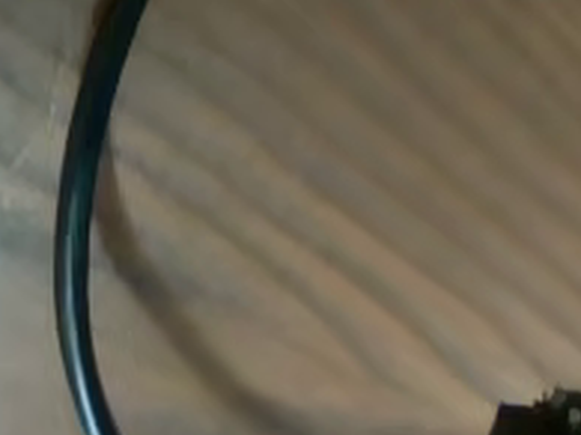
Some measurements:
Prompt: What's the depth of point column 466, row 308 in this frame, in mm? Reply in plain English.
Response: Point column 466, row 308 lies at roughly 175 millimetres from the camera.

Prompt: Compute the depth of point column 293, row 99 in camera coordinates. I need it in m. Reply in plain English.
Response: Seen from the camera, point column 293, row 99 lies at a depth of 0.139 metres.

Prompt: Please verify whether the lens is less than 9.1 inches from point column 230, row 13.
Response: Yes.

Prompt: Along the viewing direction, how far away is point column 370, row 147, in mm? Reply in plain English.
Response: The z-distance from the camera to point column 370, row 147 is 148 millimetres.

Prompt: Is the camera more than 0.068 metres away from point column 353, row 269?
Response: Yes.

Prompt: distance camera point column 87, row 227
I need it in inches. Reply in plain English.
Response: Seen from the camera, point column 87, row 227 lies at a depth of 5.6 inches.

